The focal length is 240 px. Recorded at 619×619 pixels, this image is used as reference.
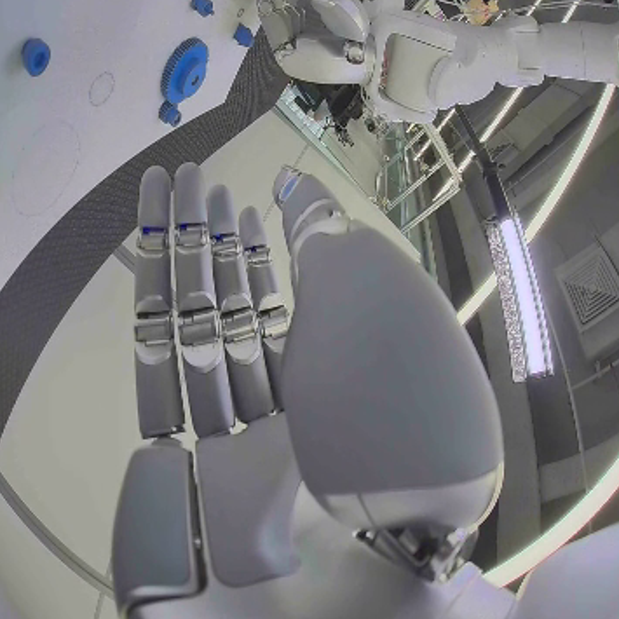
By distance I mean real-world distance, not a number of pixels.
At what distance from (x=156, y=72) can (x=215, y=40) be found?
90mm

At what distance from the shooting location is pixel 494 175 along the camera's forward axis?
1.803ft

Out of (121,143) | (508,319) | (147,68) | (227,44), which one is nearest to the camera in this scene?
(147,68)

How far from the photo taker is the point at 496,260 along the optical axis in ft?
1.762

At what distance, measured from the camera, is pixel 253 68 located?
0.335 meters

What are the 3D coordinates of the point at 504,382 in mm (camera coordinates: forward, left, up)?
(1897, -1963, -665)

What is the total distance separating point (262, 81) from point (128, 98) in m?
0.391

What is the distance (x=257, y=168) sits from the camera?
3.290 feet

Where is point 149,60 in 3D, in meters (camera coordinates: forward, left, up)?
(0.126, 0.140, 0.162)

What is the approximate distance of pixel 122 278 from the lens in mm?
577

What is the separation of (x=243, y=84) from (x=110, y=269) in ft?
1.876

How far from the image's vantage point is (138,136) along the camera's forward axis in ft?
0.615

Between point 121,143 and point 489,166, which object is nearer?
point 121,143

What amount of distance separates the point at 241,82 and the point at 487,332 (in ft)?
9.252

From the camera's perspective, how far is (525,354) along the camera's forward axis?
0.453 metres

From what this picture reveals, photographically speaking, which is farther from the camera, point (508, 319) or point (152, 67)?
point (508, 319)

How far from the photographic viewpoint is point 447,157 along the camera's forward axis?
1173 mm

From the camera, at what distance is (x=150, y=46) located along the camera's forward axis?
11.6 centimetres

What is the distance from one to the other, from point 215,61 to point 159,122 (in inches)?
3.85

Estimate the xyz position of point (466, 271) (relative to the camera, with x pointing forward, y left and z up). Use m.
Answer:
(2.462, -1.892, 0.323)

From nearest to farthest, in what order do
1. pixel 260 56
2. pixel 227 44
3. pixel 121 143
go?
pixel 121 143, pixel 227 44, pixel 260 56

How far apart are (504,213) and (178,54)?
0.794m
